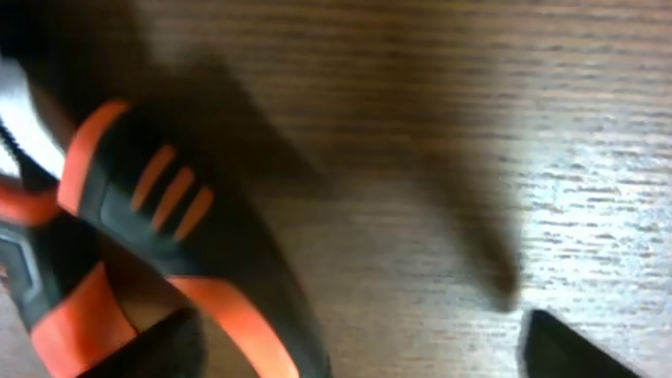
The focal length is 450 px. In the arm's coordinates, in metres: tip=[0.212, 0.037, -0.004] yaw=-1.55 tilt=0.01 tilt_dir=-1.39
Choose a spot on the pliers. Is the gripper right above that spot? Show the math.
Pliers: pixel (60, 182)
Going straight down, the gripper lands at: (360, 302)
Gap right in the image: about -0.049 m
Gap up in the image: about 0.039 m
Image right, in the arm's axes = (cos(yaw), sin(yaw)) = (cos(-1.55), sin(-1.55)) = (0.021, -1.000)
Image up, in the arm's axes = (-sin(yaw), cos(yaw)) = (1.000, 0.021)
Move = gap right * image right + gap up * image up = -0.049 * (0.021, -1.000) + 0.039 * (1.000, 0.021) = (0.038, 0.050) m
Goal = tip + move = (0.212, 0.037) + (0.038, 0.050) = (0.250, 0.087) m
Length of the move = sqrt(0.038^2 + 0.050^2) = 0.063 m
Lined up (within 0.02 m)? 0.063 >= 0.02, so no
